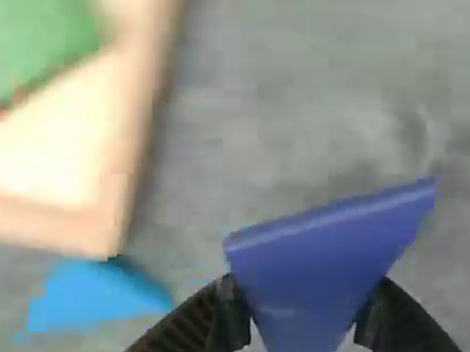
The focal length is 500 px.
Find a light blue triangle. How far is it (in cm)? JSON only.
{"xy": [89, 293], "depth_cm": 15.4}
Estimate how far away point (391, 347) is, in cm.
10.1
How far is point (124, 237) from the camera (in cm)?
15.8
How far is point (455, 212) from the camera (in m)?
0.161
